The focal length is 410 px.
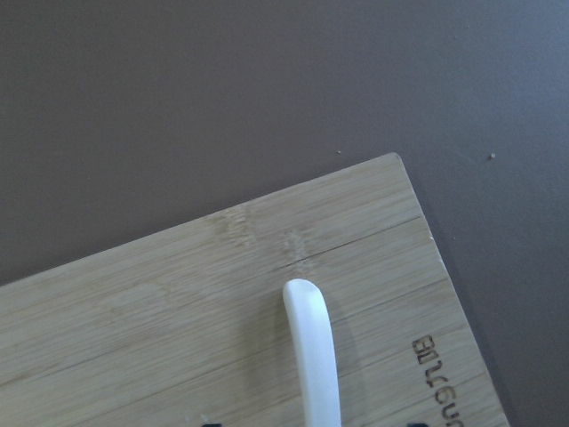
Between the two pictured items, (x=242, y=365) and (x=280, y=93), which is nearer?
(x=242, y=365)

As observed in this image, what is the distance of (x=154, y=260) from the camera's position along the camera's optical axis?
18.1 centimetres

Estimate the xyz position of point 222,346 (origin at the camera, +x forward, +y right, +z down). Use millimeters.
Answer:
(177, -27, 56)

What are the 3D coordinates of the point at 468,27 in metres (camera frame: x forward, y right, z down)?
(0.232, 0.103, -0.106)

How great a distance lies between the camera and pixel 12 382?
167 millimetres

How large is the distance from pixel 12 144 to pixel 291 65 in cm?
14.4

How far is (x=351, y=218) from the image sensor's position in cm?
19.1

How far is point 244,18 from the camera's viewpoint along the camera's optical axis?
0.221 metres

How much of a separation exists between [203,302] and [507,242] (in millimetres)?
156

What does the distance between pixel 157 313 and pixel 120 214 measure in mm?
53

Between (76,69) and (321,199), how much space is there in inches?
5.51

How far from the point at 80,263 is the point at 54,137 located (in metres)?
0.068

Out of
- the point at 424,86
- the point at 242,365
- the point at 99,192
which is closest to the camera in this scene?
the point at 242,365

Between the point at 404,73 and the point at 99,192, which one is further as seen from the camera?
the point at 404,73

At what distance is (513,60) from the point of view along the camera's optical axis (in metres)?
0.231

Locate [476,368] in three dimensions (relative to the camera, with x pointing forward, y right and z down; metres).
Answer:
(0.186, 0.086, 0.069)

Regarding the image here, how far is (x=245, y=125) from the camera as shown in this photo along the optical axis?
0.693 feet

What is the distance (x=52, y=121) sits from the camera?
20.3 centimetres

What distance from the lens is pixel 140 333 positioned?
175mm

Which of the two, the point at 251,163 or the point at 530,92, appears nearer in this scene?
the point at 251,163

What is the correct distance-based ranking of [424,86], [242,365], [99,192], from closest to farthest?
[242,365] → [99,192] → [424,86]

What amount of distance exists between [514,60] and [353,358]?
0.611ft

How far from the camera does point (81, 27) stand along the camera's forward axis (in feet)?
0.695
